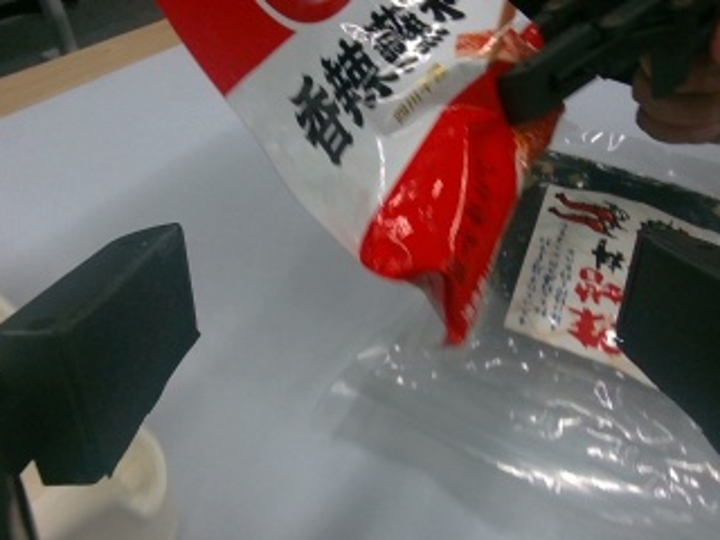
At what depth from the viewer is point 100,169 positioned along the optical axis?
322 mm

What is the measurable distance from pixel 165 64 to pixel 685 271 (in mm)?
447

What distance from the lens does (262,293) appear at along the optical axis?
0.854ft

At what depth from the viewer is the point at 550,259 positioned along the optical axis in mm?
252

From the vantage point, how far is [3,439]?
0.056 m

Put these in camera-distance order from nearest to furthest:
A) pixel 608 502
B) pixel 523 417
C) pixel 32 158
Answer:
pixel 608 502, pixel 523 417, pixel 32 158

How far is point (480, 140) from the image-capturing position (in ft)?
0.591

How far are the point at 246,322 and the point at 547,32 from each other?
191mm

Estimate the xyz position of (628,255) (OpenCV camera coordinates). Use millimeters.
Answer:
(143, -8, 254)

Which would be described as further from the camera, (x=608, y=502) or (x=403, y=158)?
(x=608, y=502)

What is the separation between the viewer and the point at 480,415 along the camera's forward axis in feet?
0.724

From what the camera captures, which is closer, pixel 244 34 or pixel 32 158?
pixel 244 34

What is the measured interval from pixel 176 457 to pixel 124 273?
152 mm

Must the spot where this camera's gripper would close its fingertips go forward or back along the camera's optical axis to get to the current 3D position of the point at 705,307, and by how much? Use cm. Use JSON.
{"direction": "back", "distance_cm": 3.4}

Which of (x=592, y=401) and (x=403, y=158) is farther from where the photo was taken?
(x=592, y=401)

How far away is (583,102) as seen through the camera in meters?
0.429

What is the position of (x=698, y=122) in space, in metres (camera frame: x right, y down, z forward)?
(0.161, -0.070, 0.226)

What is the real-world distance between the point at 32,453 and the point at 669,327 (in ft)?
0.313

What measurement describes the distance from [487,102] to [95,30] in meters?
2.217

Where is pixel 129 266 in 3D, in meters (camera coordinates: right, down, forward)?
(-0.035, -0.001, 0.076)

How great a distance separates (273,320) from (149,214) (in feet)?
0.366

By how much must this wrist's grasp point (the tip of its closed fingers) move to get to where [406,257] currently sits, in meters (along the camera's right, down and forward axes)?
(0.007, 0.001, 0.051)

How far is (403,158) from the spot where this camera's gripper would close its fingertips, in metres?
0.074

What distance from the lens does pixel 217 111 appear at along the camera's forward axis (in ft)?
1.240

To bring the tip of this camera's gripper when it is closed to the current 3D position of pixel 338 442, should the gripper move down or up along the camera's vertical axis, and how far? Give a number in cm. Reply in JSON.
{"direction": "down", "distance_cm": 7.8}

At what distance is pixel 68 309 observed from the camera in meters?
0.066

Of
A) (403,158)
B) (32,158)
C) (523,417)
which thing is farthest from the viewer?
(32,158)
